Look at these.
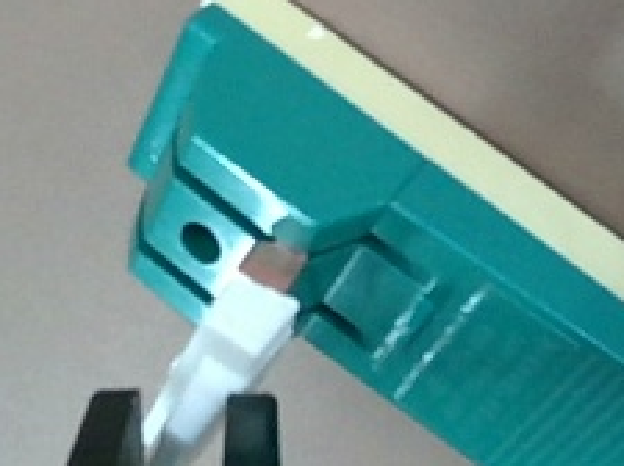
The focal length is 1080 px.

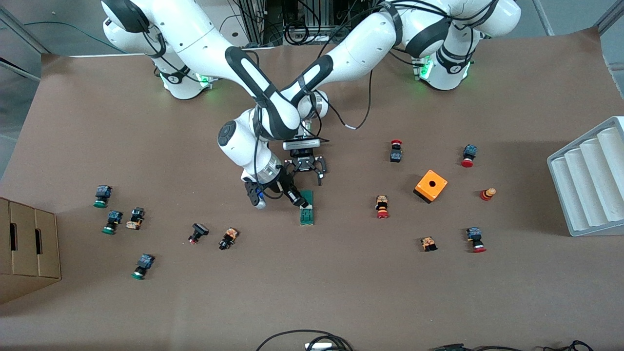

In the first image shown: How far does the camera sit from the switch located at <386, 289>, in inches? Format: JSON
{"result_in": 7.6}
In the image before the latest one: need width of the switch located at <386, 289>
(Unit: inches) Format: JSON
{"result_in": 0.7}
